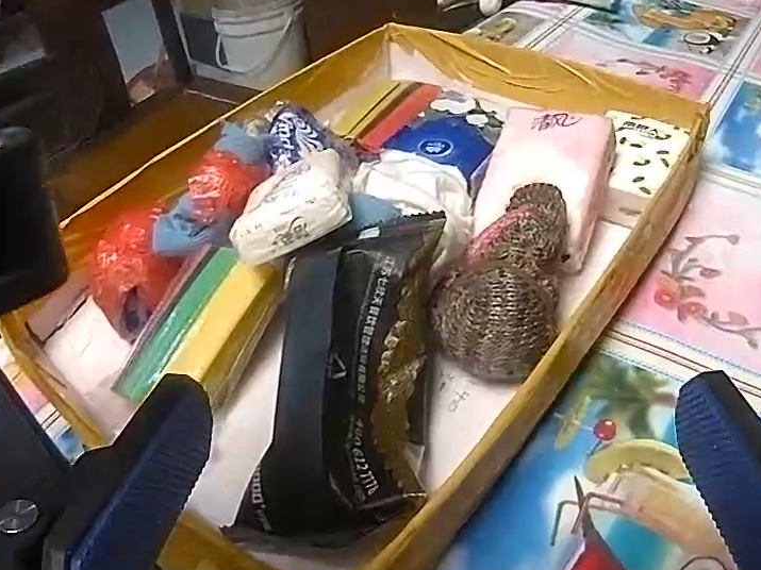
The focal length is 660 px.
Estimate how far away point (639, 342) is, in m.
0.267
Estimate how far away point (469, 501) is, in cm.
19.2
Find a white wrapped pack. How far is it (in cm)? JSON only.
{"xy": [288, 211], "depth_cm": 25.7}
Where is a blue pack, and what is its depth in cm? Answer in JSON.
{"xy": [439, 141], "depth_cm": 35.0}
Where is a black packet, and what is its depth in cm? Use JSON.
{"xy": [349, 386], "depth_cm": 20.7}
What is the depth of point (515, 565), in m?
0.193
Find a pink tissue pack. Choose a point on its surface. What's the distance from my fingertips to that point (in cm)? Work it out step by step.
Where the fingertips would meet: at (450, 383), depth ≈ 12.9 cm
Pink tissue pack: at (557, 153), depth ≈ 29.9 cm
Ahead = object depth - fingertip depth = 29.9 - 12.9 = 17.0 cm
Right of the fingertips ≈ 5.1 cm
Down from the fingertips ≈ -5.9 cm
Straight-line distance = √(ahead² + right² + down²) = √(17.0² + 5.1² + (-5.9)²) = 18.7 cm
